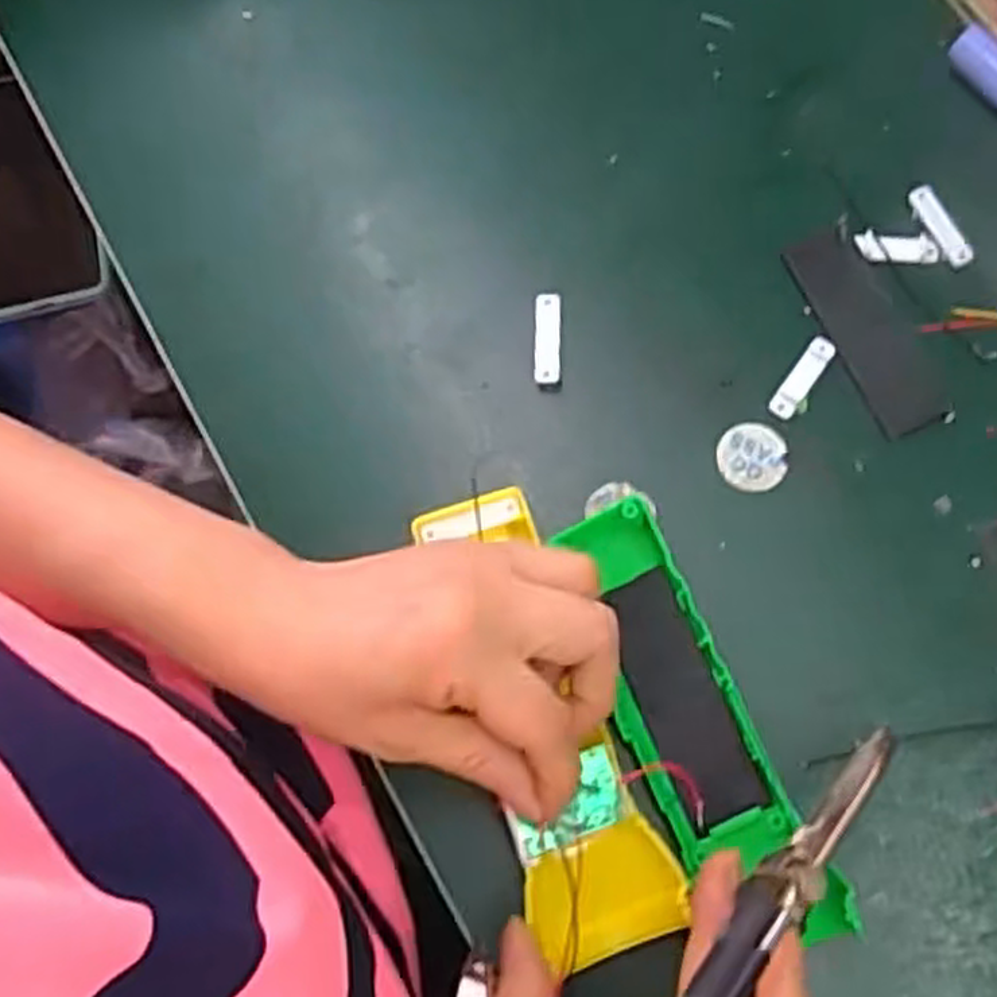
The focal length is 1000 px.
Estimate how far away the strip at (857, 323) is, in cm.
40.3
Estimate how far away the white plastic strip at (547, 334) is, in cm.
39.7
